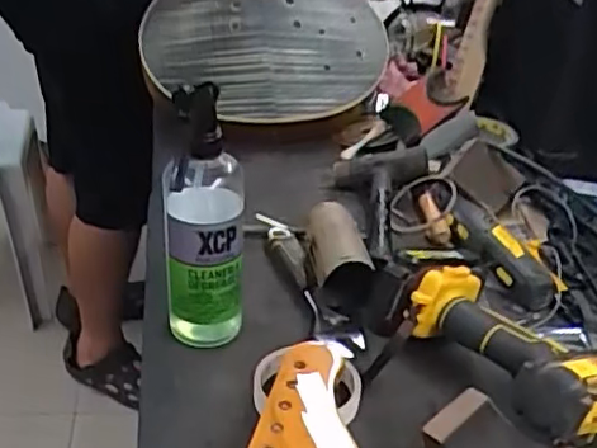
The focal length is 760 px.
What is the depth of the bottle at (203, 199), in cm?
62.0
